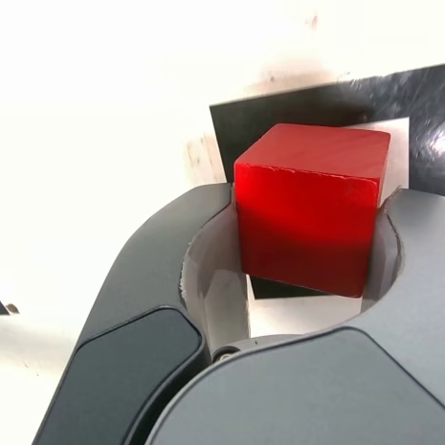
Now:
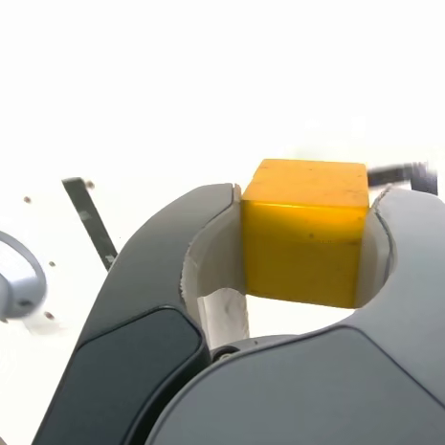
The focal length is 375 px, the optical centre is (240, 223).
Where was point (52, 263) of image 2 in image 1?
out of view
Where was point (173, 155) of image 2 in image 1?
out of view
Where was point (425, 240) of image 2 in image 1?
on the gripper
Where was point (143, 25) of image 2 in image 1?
out of view
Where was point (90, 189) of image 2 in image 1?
out of view
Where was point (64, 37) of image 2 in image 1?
out of view
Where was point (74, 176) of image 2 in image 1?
out of view
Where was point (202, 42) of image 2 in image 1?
out of view
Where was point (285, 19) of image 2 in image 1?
out of view
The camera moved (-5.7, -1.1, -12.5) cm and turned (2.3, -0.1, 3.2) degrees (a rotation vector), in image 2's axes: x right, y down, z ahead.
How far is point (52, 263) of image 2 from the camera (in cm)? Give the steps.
Match in image 1: out of view, so can't triangulate
Estimated depth ≈ 35.7 cm
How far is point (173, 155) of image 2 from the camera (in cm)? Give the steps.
Match in image 1: out of view, so can't triangulate
Estimated depth ≈ 28.9 cm
